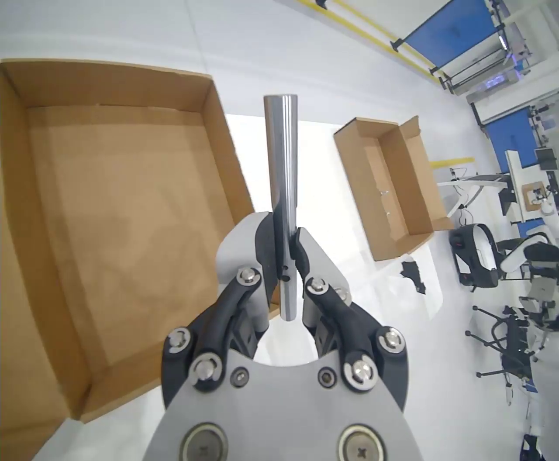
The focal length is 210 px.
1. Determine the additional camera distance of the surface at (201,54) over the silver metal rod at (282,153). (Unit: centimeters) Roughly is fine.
approximately 91 cm
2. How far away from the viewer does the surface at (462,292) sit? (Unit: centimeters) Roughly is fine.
approximately 238 cm
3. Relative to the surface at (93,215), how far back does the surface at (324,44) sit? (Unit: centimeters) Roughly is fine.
approximately 136 cm
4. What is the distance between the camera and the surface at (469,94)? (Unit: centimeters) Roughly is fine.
approximately 313 cm
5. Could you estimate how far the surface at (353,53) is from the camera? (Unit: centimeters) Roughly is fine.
approximately 179 cm
